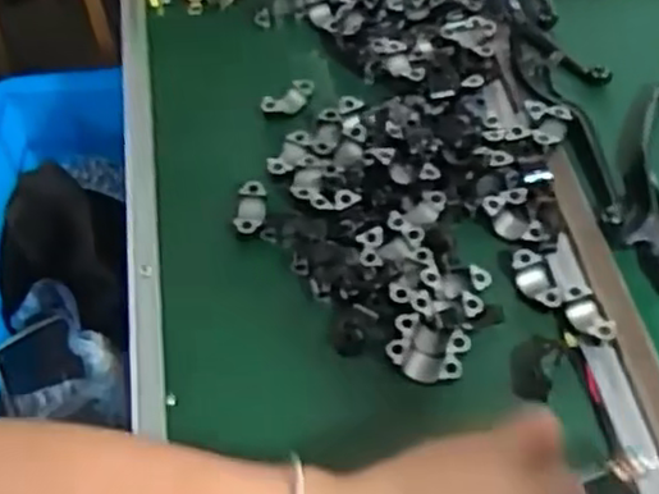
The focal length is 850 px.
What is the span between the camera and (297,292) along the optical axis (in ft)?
1.80

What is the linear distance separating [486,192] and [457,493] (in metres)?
0.24

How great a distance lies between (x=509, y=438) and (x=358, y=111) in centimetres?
30.1

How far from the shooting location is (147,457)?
383mm

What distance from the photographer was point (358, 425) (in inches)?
19.35

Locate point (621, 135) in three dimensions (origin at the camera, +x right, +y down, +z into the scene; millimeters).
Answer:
(212, -81, 626)

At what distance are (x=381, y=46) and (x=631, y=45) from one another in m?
0.21

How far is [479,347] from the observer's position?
51.3cm

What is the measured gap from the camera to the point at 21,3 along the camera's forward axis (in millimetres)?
2019

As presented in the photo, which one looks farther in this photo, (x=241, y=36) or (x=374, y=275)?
(x=241, y=36)

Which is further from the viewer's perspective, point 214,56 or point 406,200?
point 214,56

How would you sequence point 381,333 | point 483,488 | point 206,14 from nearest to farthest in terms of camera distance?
point 483,488 < point 381,333 < point 206,14

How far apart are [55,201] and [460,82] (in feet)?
1.22

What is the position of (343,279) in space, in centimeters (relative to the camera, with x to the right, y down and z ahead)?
(0.9, 2.1, 53.5)

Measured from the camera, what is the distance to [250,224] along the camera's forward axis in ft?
1.85

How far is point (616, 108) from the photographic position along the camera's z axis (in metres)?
0.64

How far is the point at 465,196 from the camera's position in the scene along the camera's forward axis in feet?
1.91

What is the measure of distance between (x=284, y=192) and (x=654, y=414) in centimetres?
27.4

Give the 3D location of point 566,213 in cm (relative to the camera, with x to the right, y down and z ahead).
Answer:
(15.7, -2.2, 57.0)

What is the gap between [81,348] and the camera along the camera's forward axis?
2.381 feet

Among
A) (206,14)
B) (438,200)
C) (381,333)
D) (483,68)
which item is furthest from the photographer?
(206,14)
